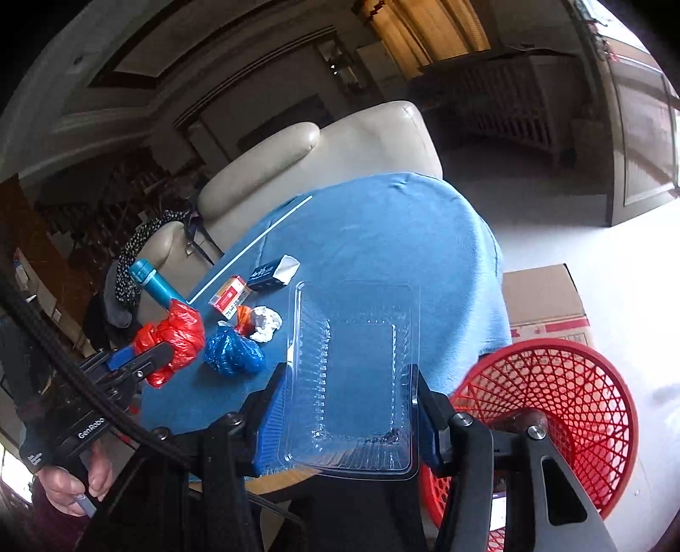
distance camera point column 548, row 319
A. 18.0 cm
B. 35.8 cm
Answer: B
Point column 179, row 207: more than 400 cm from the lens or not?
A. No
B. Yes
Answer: A
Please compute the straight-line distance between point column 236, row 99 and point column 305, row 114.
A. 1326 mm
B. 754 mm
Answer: A
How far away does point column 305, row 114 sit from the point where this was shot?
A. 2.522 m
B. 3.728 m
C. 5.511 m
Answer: B
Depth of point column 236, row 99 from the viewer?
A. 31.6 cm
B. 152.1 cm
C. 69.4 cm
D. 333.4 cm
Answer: D
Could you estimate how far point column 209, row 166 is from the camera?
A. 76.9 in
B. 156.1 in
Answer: B
